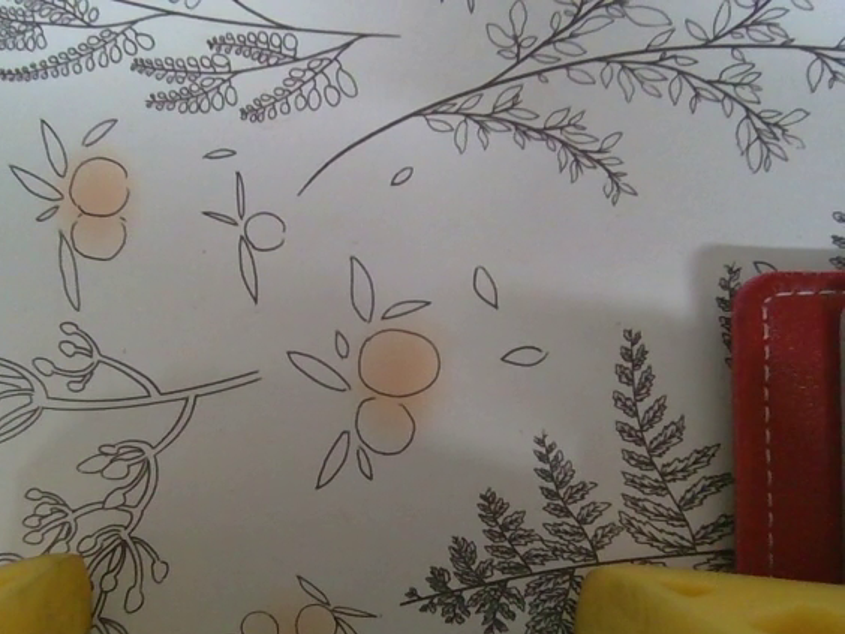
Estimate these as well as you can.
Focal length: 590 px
Input: Where does the red card holder seen at (787, 375) sit relative to the end effector, in its frame, along all three axes?
Output: right: 0.058 m / up: 0.034 m / forward: 0.004 m
